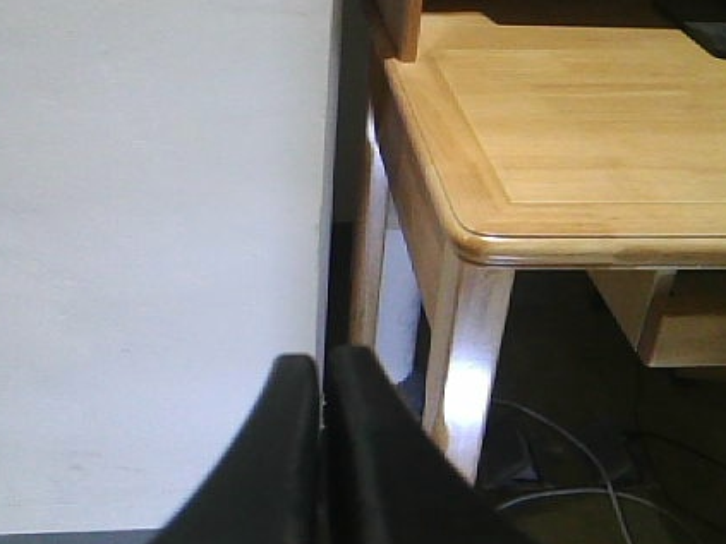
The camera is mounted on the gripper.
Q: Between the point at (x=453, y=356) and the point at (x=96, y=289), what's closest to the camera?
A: The point at (x=453, y=356)
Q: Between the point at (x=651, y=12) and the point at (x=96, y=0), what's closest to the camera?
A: The point at (x=96, y=0)
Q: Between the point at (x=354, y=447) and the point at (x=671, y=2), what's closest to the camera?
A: The point at (x=354, y=447)
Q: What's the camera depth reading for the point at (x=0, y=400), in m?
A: 0.946 meters
